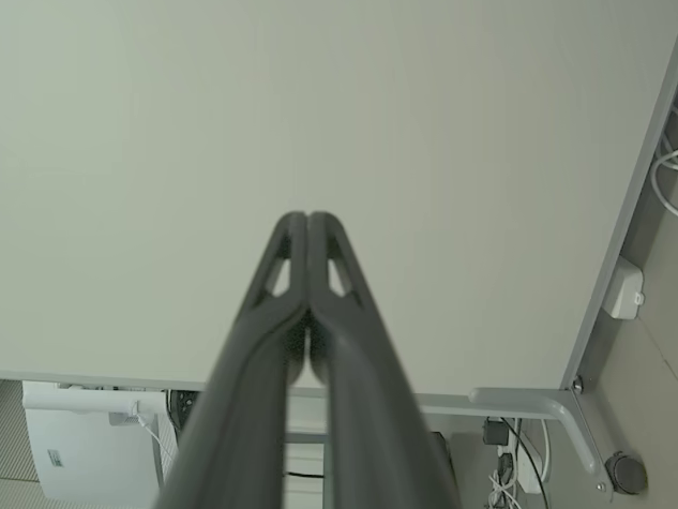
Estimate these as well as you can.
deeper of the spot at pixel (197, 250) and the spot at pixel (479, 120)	spot at pixel (197, 250)
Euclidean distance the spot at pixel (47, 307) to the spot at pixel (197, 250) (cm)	31.3
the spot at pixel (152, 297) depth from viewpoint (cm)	89.8
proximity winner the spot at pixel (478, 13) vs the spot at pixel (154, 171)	spot at pixel (478, 13)
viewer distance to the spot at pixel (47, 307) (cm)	91.3
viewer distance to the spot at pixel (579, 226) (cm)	81.9
